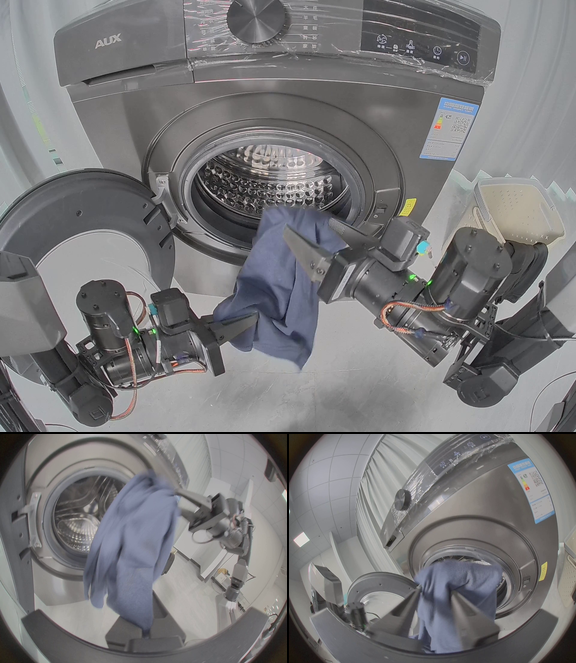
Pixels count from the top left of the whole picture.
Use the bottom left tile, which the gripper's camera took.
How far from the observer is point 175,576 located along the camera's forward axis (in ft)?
3.626

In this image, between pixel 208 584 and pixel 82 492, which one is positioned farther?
pixel 208 584

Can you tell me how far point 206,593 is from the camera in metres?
1.081

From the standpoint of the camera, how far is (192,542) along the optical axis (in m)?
2.138

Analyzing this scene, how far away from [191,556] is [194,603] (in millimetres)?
1773

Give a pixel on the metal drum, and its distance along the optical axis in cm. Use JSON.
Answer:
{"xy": [77, 523], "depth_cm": 35.8}

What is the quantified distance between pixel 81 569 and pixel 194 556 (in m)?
2.866

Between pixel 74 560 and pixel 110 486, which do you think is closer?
pixel 74 560

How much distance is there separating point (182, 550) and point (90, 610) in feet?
8.515

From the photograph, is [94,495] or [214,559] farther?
[214,559]

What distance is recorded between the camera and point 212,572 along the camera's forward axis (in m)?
1.340

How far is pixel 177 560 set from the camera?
5.932 feet

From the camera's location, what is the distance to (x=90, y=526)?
0.425 meters

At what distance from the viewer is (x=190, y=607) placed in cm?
66.5

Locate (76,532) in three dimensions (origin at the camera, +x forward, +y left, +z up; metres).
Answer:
(0.370, 0.401, 0.097)

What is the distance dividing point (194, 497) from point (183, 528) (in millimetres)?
2374

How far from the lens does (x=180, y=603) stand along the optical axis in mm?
661

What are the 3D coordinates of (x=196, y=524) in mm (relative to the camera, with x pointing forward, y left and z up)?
(152, -121, 56)
